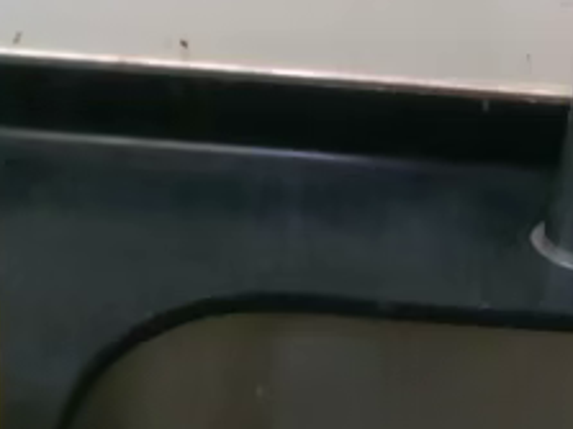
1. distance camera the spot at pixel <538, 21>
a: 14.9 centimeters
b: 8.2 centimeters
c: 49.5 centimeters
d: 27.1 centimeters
c
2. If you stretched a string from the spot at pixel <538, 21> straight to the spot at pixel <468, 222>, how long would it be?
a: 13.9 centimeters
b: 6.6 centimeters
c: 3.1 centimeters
a
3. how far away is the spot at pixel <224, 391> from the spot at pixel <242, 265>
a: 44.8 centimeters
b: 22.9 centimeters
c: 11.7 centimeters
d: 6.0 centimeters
d
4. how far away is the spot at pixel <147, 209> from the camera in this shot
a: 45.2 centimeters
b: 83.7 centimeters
a
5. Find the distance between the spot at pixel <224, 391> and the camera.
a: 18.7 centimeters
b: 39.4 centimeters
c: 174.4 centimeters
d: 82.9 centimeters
b
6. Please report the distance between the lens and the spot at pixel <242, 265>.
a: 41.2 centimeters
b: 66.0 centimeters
a
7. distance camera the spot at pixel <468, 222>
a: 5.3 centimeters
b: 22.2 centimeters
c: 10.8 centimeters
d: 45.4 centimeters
d
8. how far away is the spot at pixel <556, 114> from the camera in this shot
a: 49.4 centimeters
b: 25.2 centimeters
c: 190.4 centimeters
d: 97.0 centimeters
a
